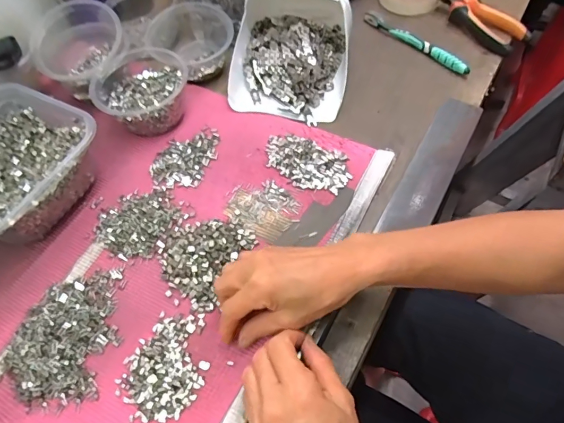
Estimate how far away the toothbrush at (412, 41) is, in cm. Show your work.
Opposite edges: (365, 13), (469, 72)
Actual size across the line of sight ≈ 17.1 cm
Apparent size = √((469 − 365)² + (72 − 13)²) = 120 px
Focal length ≈ 410 px
Distance = focal length × actual size ÷ apparent size = 410 × 17.1 ÷ 120 = 58.4 cm
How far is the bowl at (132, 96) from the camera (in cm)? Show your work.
Opposite edges: (89, 85), (185, 85)
Actual size across the line of sight ≈ 12.4 cm
Apparent size = 185 − 89 = 96 px
Distance = focal length × actual size ÷ apparent size = 410 × 12.4 ÷ 96 = 53.0 cm
